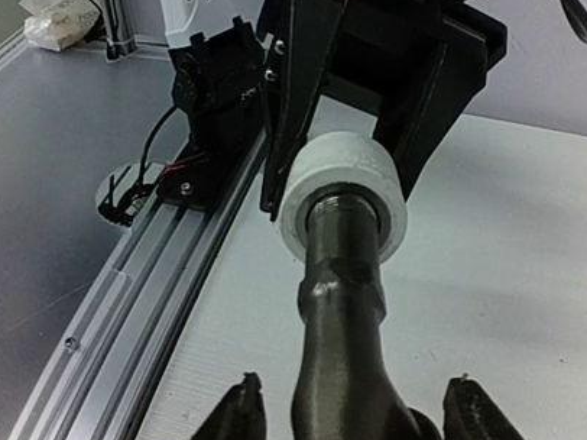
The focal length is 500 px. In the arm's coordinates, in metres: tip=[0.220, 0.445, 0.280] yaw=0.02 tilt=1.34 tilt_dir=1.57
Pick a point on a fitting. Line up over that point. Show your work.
Fitting: pixel (340, 181)
Going straight down, the gripper lands at: (362, 405)
Offset right in the picture ≈ -0.005 m
Offset up in the picture ≈ 0.064 m
Picture right, in the arm's axes = (cos(yaw), sin(yaw)) = (cos(0.02), sin(0.02)) = (1.000, 0.020)
Picture up, in the arm's axes = (-sin(yaw), cos(yaw)) = (-0.020, 1.000)
Move = offset right × picture right + offset up × picture up = -0.005 × (1.000, 0.020) + 0.064 × (-0.020, 1.000) = (-0.006, 0.064) m
Target = tip + move = (0.220, 0.445) + (-0.006, 0.064) = (0.214, 0.509) m
Distance to move = √((-0.006)² + 0.064²) = 0.064 m
Lined up before moving (within 0.02 m)? 0.064 ≥ 0.02, so no
